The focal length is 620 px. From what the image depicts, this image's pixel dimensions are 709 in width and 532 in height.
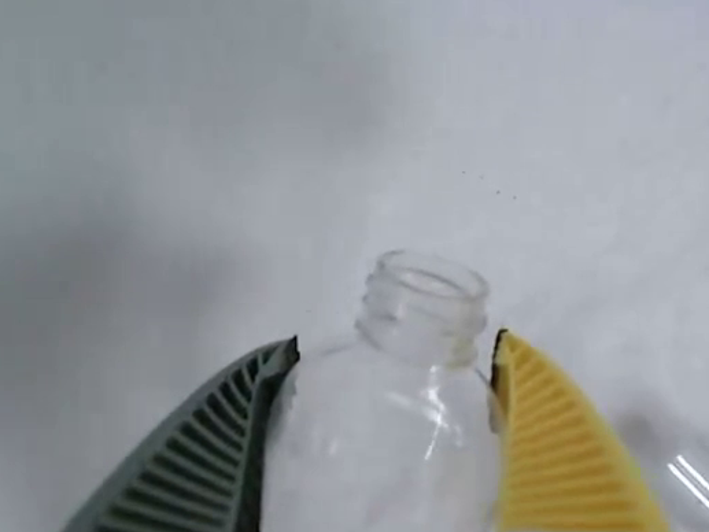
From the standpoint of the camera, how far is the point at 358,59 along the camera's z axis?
0.179 metres

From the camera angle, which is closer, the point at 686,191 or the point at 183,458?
the point at 183,458

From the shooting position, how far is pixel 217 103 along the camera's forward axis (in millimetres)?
181

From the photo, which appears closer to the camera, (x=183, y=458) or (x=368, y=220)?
(x=183, y=458)

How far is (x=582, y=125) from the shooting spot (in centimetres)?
18.1

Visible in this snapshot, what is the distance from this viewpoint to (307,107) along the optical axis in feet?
0.593

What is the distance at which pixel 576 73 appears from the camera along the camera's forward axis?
18.0cm

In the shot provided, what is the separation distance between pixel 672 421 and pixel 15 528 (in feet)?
0.671

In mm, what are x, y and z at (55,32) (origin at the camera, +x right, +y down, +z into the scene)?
(-85, -67, 179)

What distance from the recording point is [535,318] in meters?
0.186

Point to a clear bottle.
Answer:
[402, 436]

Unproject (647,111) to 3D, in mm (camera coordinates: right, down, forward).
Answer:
(86, -45, 180)

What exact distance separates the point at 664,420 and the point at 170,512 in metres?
0.159

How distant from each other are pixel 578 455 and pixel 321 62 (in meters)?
0.130

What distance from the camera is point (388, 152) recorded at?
0.597 feet

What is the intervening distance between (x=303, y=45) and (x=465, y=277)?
0.083m

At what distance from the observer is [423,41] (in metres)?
0.179
